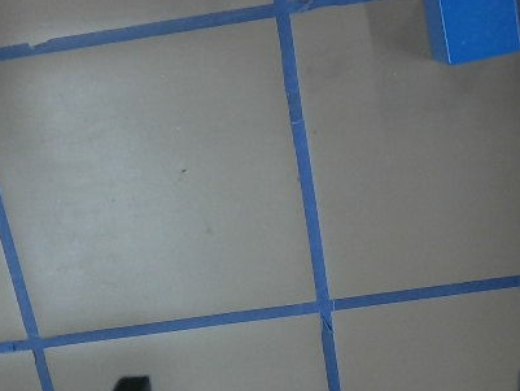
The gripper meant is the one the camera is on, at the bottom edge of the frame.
Input: What left-right and up-down translation of the end effector aligns it with the blue block, leaving depth alone? Answer in a sentence.
Output: The gripper is lined up with the blue block once it moves 0.108 m to the right and 0.129 m up.
Input: How far ahead, along the approach direction, is the blue block from the gripper fingers? Answer in a sentence.
Output: Looking down the gripper's axis, the fingertips are behind the blue block by 0.249 m.
